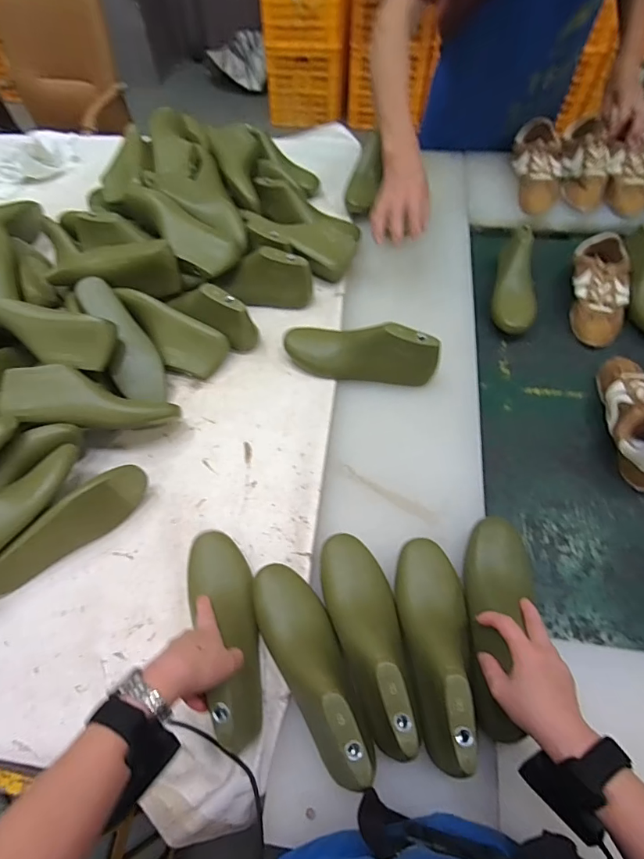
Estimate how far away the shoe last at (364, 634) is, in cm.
51.1
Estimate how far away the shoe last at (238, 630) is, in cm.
52.9
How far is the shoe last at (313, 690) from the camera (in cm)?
49.6
